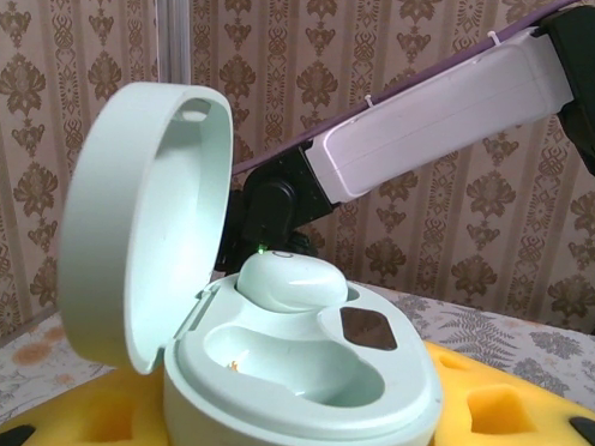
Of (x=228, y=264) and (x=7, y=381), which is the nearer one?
(x=228, y=264)

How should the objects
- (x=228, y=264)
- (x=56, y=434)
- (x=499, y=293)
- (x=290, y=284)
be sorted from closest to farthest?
(x=56, y=434) → (x=290, y=284) → (x=228, y=264) → (x=499, y=293)

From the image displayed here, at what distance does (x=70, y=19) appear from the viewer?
596 millimetres

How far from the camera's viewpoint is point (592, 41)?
0.273 meters

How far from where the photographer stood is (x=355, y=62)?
0.694m

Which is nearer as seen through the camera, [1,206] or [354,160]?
[354,160]

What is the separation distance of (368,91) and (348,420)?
695mm

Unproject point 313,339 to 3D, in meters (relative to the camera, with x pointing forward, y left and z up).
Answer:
(0.071, -0.002, -0.017)

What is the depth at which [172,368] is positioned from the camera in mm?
61

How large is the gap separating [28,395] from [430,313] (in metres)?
0.508

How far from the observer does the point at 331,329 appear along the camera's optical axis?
0.073m

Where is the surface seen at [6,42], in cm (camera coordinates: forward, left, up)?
(52.2, 33.7, 20.9)

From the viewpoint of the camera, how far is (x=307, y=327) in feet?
0.247

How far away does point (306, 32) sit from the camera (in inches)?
27.75

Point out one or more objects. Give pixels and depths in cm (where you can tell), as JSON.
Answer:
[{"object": "lid", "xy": [143, 234]}, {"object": "seated earbud", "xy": [289, 282], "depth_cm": 8.2}, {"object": "empty socket", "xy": [305, 372], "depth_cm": 7.0}]

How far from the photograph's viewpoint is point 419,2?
0.636 metres

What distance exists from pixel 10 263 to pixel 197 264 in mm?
606

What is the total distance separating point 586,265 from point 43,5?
80.9cm
